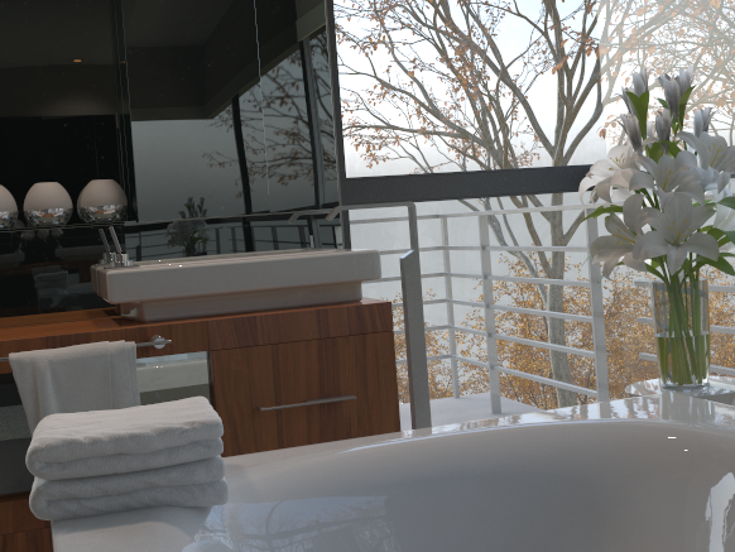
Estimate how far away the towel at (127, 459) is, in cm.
192.6
